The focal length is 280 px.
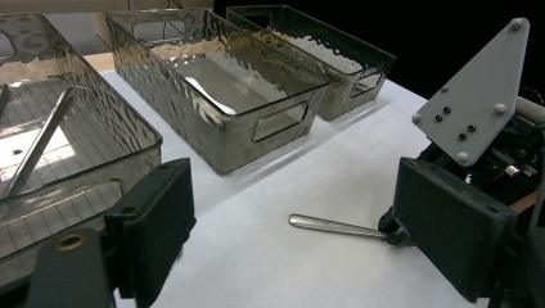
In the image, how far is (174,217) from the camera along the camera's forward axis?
85 mm

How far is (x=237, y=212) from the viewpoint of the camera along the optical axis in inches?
10.19

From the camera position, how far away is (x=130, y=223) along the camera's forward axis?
65 mm

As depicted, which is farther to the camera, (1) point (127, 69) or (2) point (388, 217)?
(1) point (127, 69)

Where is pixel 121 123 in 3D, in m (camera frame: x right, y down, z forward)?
(-0.135, -0.027, 0.249)

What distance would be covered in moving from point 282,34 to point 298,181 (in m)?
0.404

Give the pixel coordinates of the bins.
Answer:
(219,96)

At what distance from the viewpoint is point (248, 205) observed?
0.877ft

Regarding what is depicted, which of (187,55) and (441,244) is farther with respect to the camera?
(187,55)

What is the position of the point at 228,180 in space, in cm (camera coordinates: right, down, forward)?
(-4.5, 2.7, 28.6)

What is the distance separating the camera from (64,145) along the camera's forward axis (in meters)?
0.272

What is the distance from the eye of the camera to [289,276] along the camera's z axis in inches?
8.77

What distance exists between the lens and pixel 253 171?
0.993 ft

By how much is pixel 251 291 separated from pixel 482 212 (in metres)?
0.182

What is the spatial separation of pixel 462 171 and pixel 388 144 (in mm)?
176

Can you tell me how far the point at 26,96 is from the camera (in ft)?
1.029

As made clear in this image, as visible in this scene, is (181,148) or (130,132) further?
(181,148)

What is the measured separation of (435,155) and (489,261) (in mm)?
203
